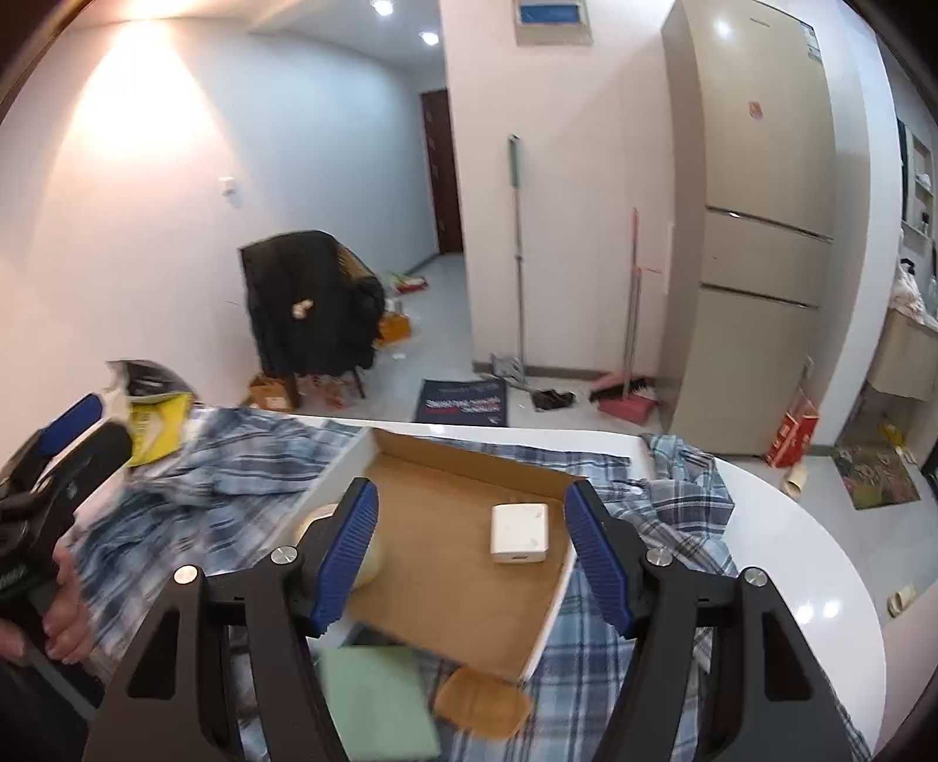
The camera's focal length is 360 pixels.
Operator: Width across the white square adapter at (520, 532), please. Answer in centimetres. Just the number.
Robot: 4.9
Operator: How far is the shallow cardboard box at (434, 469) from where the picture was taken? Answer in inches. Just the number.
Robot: 14.7
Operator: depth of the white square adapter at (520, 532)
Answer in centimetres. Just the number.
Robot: 28.3
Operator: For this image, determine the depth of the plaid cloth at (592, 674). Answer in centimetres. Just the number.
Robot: 19.0
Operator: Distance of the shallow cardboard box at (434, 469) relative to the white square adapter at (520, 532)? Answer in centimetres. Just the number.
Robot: 12.5
